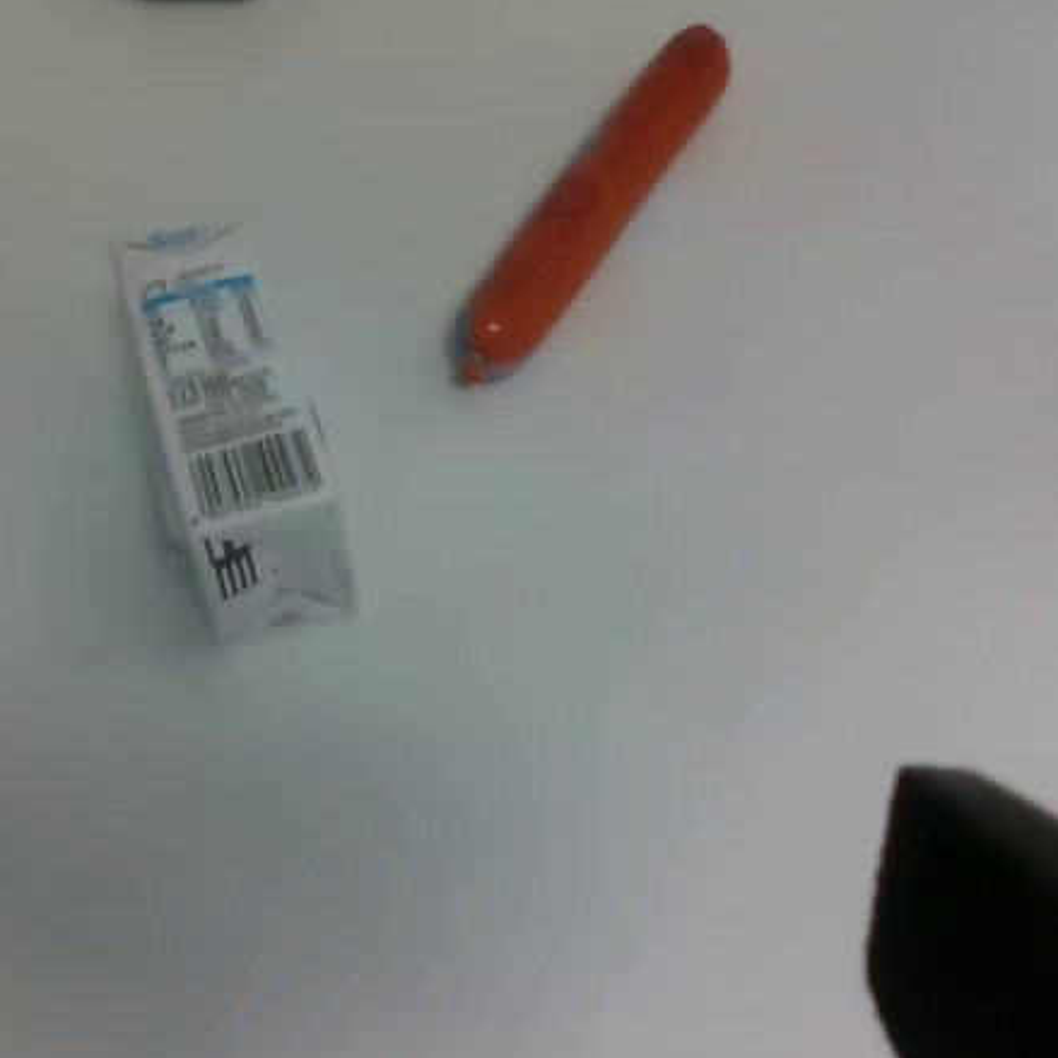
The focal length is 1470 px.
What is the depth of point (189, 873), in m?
0.377
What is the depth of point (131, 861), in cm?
37.9
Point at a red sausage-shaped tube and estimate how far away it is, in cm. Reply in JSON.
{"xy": [557, 249], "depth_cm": 45.7}
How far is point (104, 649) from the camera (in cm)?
41.2
